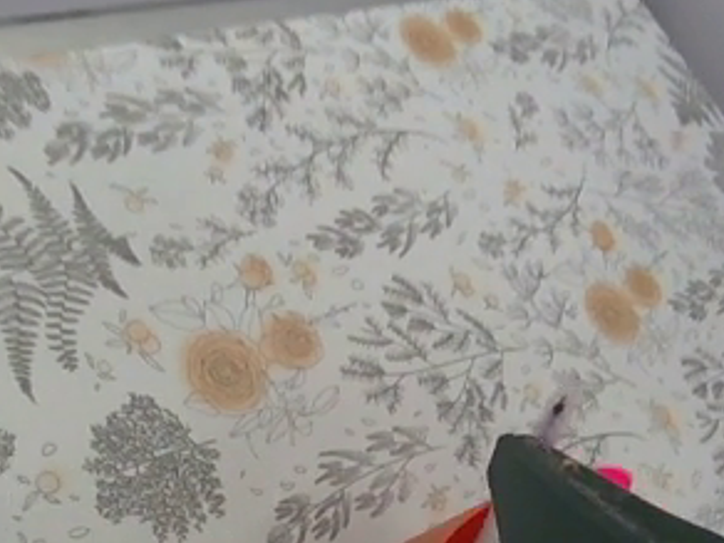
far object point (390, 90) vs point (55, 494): point (390, 90)
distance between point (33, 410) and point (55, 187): 110 mm
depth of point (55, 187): 431 mm
